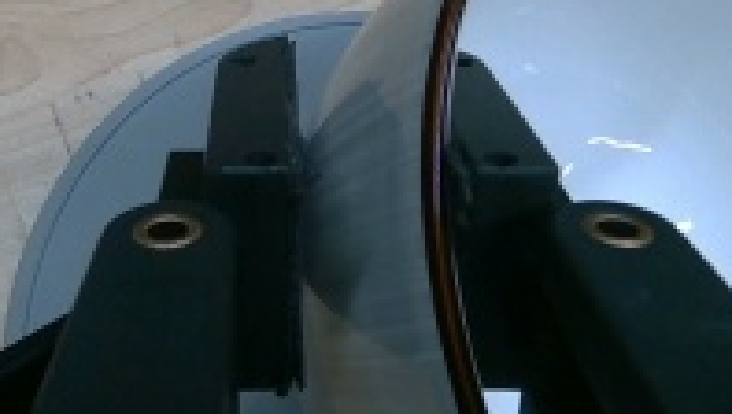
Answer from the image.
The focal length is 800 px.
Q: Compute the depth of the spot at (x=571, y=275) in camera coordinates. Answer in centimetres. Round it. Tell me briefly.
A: The depth of the spot at (x=571, y=275) is 8 cm.
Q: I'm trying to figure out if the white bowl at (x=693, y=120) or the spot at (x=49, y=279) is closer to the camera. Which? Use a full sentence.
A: Between the spot at (x=49, y=279) and the white bowl at (x=693, y=120), the nearer to the camera turns out to be the spot at (x=49, y=279).
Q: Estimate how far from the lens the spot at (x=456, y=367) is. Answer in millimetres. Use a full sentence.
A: The camera sees the spot at (x=456, y=367) at a depth of 79 mm.
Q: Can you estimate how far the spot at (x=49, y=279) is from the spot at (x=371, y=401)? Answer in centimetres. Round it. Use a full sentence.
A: The actual distance between the spot at (x=371, y=401) and the spot at (x=49, y=279) is close to 9 cm.
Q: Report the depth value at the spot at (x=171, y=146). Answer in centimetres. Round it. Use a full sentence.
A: Measured from the camera, the spot at (x=171, y=146) is 17 cm away.
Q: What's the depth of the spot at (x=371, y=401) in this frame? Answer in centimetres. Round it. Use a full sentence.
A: Seen from the camera, the spot at (x=371, y=401) lies at a depth of 9 cm.
